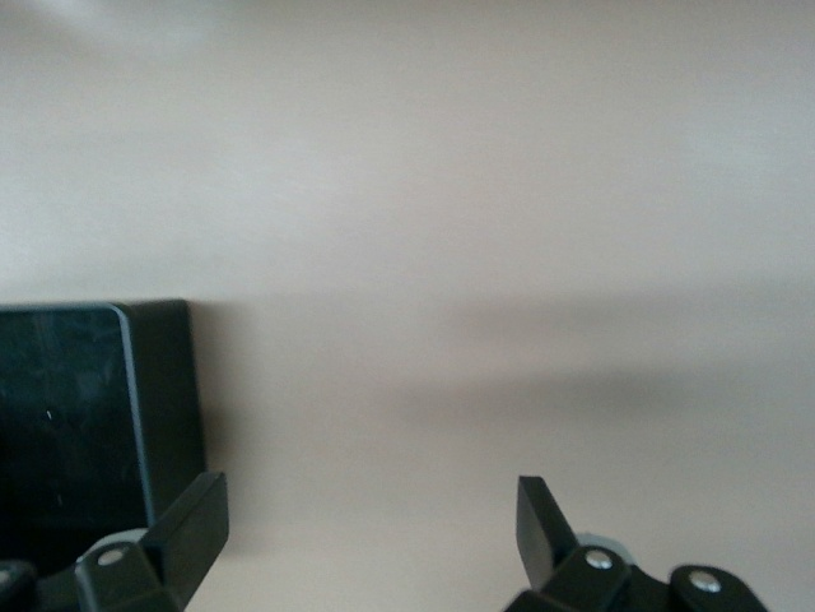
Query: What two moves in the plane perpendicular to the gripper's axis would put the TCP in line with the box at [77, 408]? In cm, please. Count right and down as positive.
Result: (-30.8, 7.2)
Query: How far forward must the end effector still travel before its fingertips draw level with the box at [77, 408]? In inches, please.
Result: 11.9
